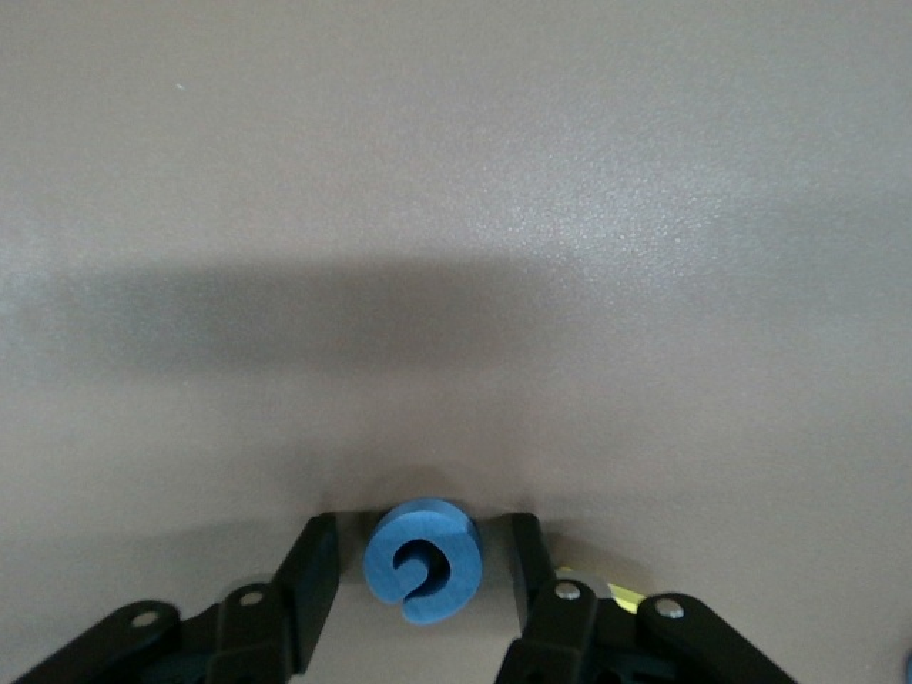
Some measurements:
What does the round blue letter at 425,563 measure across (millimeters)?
approximately 32 mm
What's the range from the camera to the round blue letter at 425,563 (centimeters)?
approximately 14.8 cm
